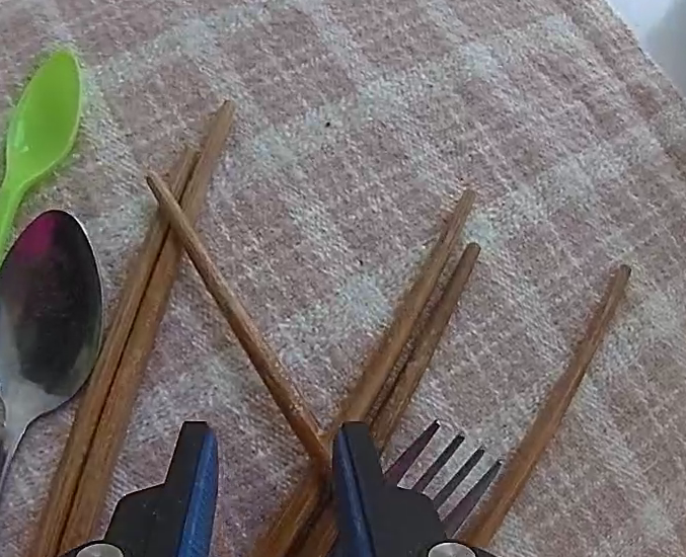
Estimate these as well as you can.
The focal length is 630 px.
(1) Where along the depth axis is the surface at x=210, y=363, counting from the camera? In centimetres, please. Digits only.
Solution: 15.1
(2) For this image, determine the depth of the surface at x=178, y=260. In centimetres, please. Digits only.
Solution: 15.6
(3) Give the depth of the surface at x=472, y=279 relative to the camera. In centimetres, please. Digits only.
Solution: 16.7
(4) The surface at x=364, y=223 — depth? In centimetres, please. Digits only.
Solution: 16.8
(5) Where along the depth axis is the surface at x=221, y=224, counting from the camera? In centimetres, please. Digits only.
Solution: 16.3
